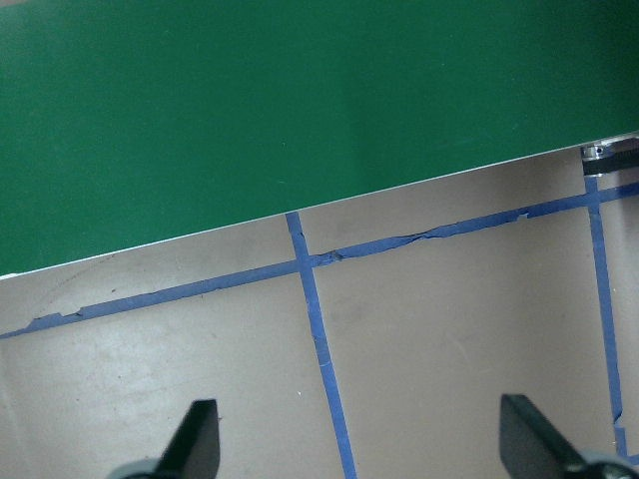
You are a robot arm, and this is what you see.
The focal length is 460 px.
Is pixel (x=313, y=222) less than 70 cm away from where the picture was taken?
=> yes
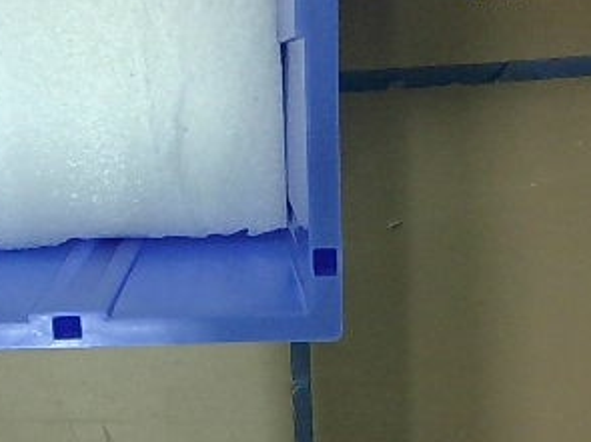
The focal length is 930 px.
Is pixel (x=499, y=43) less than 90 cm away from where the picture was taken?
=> yes
